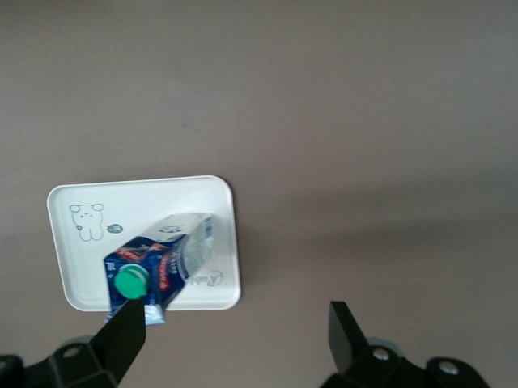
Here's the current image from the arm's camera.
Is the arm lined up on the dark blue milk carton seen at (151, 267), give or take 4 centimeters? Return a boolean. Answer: false
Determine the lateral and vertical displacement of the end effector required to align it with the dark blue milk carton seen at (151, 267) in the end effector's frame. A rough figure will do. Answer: left: 0.10 meters / down: 0.03 meters
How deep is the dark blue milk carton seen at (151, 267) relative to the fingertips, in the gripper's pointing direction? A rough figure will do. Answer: 0.14 meters
